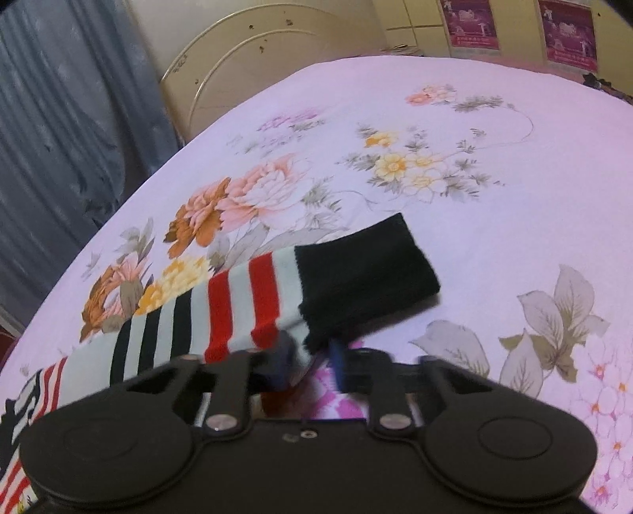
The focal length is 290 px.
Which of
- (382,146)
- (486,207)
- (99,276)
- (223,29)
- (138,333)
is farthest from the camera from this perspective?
(223,29)

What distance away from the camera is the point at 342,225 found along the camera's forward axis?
0.208 m

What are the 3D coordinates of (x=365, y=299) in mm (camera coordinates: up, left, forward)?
(-16, -29, 151)

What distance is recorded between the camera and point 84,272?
369 mm

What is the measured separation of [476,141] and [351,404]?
8.85 inches

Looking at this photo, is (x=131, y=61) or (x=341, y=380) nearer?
(x=341, y=380)

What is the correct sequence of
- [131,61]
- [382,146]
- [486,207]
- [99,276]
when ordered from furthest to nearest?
[131,61]
[99,276]
[382,146]
[486,207]

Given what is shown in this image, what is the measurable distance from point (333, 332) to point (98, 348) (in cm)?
23.9

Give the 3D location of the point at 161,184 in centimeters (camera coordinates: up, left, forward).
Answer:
(13.8, 24.4, 42.3)

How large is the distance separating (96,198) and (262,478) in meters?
1.524

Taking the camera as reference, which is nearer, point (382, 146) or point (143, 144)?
point (382, 146)

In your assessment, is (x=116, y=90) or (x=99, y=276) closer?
(x=99, y=276)

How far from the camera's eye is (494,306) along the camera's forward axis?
0.129 m

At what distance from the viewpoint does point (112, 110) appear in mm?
934

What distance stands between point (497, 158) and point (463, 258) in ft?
0.342

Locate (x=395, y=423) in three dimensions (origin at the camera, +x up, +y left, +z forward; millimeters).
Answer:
(-33, -18, 56)

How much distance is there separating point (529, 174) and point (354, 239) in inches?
5.65

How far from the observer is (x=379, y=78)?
1.170 feet

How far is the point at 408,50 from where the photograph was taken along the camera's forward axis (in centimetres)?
169.7

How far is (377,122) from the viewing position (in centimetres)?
27.8

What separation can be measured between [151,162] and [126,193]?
201 mm

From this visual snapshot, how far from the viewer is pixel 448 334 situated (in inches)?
5.20

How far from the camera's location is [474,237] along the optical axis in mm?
158
